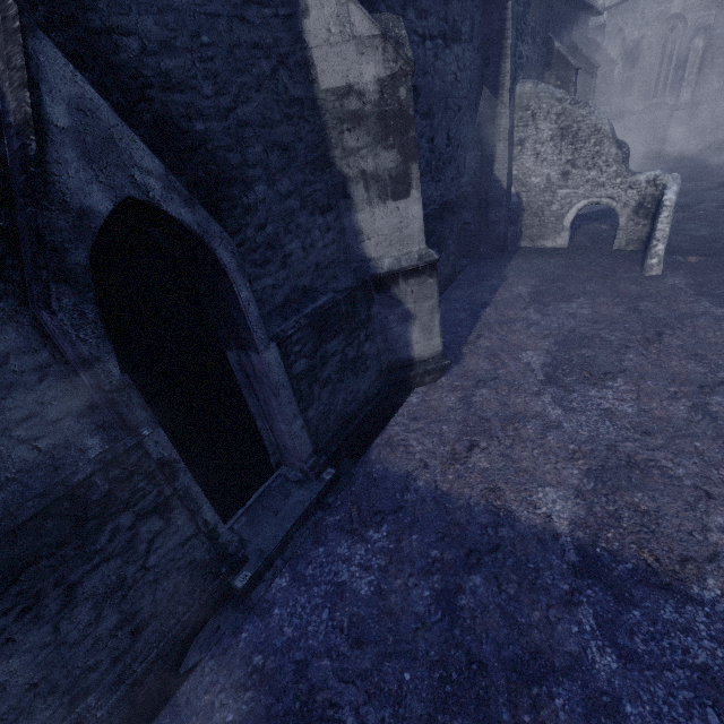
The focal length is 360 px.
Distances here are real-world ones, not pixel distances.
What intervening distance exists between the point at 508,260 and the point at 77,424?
11.8 m

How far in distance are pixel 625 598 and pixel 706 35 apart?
2625cm

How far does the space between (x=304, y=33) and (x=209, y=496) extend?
5.75m

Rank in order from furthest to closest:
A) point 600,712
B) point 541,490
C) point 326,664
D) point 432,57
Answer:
1. point 432,57
2. point 541,490
3. point 326,664
4. point 600,712

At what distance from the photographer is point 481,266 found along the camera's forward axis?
11680 millimetres

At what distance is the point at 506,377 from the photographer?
22.2 feet

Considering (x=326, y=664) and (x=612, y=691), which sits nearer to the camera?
(x=612, y=691)

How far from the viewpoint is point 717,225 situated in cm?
1093

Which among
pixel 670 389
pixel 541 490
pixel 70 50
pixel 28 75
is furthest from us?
pixel 670 389

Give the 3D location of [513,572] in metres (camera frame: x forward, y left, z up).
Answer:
(3.95, -1.65, -2.30)

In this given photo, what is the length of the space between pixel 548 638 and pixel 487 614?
55 centimetres

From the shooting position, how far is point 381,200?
17.7 ft

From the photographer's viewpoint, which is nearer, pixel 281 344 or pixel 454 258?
pixel 281 344

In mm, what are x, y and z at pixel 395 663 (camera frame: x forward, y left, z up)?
(3477, -320, -2895)

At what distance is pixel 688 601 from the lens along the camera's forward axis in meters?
3.46

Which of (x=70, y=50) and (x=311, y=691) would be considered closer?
(x=70, y=50)

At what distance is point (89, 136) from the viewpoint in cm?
261

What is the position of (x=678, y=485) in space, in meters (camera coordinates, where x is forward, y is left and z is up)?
(4.43, -3.87, -1.51)

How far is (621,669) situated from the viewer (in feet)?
10.3

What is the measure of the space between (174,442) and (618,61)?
28.0m

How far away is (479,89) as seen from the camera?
1005cm

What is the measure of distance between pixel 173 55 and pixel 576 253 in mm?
11434

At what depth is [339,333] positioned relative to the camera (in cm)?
538
